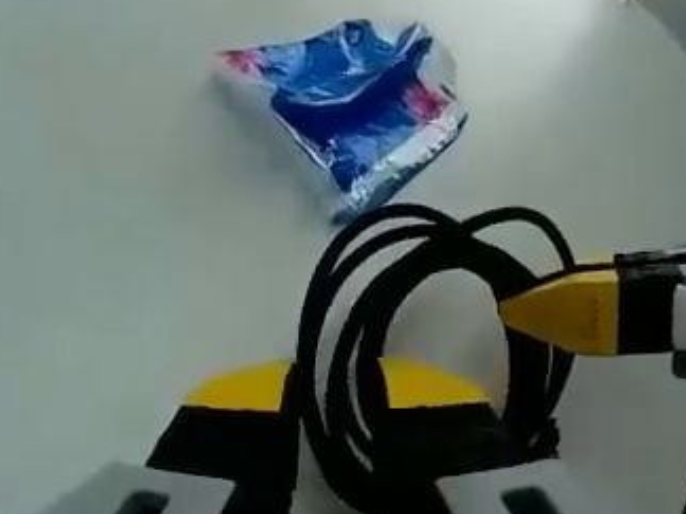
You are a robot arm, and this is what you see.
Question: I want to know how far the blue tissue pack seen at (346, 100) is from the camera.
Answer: 20.1 cm.

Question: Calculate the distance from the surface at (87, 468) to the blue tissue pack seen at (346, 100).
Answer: 18.8 cm.

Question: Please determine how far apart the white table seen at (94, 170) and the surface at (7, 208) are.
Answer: 4.2 cm.

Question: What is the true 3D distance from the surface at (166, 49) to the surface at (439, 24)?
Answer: 23.9 cm.

